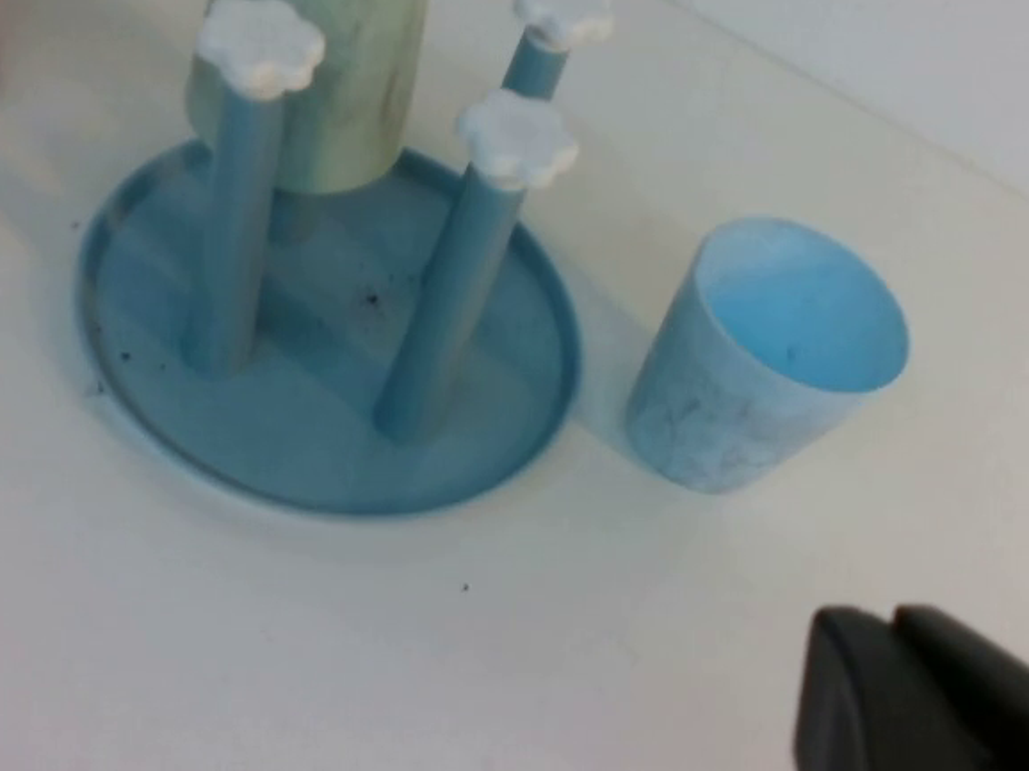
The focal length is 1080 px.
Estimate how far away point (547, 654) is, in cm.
35.4
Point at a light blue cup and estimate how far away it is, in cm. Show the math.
Position in the image: (785, 330)
Endpoints: (710, 493), (835, 243)
Apparent size = sqrt((835 - 710)^2 + (493 - 243)^2) = 280 px
Actual size ≈ 10.1 cm
Depth = focal length * actual size / apparent size = 1080 * 10.1 / 280 = 39.0 cm
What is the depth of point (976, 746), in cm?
8.7
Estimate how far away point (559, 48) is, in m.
0.324
